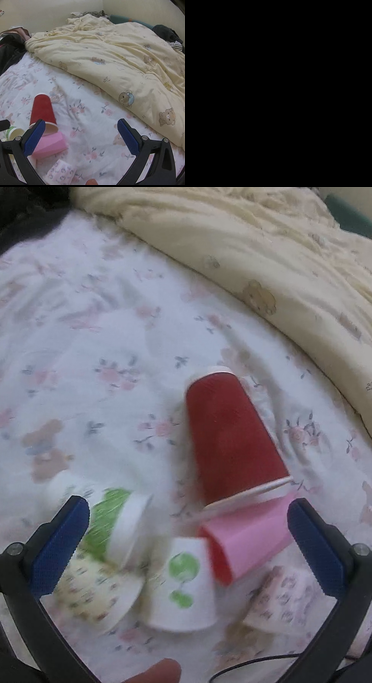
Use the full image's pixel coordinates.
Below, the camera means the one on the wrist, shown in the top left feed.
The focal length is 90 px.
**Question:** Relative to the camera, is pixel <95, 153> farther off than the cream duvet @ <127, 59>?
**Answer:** no

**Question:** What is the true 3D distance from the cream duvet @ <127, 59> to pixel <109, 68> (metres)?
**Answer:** About 0.123 m, straight-line.

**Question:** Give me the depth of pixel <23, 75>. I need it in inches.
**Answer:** Pixel <23, 75> sits about 15.2 in away.

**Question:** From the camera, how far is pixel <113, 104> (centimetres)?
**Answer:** It's about 27.6 cm away.

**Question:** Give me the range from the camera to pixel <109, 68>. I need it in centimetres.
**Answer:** Maybe 29.5 cm.

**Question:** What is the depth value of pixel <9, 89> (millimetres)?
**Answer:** Depth: 318 mm.

